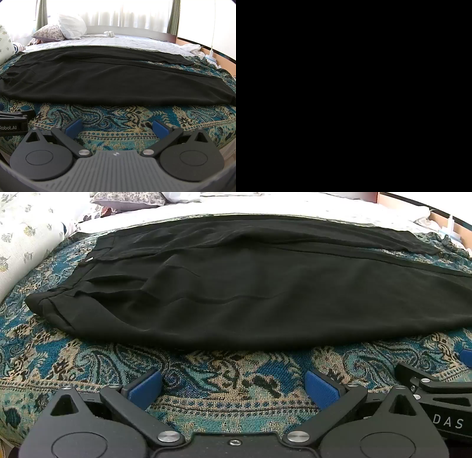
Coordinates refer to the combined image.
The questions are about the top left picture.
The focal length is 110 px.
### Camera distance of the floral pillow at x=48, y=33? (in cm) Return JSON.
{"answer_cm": 87.3}

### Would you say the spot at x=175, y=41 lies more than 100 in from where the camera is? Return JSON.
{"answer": false}

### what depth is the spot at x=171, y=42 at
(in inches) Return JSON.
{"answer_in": 59.3}

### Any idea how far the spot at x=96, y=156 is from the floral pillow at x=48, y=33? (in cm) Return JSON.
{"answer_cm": 127.5}

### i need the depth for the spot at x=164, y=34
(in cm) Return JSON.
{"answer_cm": 148.8}

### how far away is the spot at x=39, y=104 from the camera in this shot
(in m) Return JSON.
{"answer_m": 0.162}

